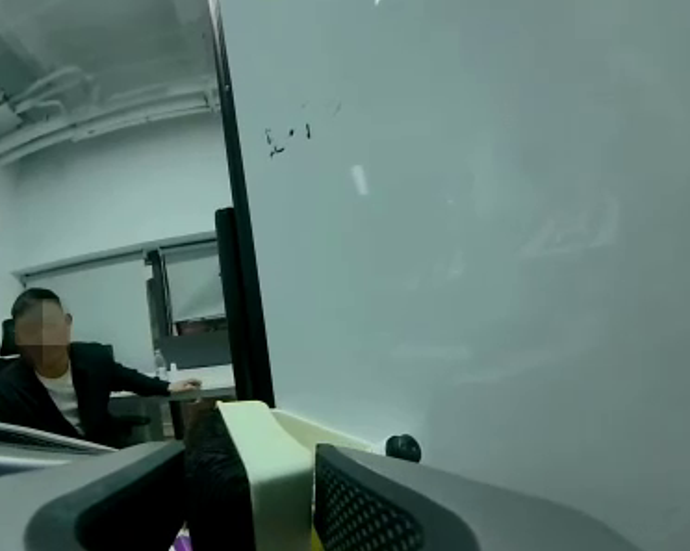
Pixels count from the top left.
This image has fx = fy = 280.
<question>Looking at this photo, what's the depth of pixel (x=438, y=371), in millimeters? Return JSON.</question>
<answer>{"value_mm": 111}</answer>
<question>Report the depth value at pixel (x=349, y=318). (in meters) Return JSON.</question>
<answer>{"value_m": 0.144}</answer>
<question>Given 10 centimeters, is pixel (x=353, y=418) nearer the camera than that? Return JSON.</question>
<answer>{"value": false}</answer>
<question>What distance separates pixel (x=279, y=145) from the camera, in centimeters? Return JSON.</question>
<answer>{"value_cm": 18.0}</answer>
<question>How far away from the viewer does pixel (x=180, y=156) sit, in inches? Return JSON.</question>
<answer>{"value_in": 75.9}</answer>
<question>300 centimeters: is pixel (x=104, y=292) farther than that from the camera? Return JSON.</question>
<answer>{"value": false}</answer>
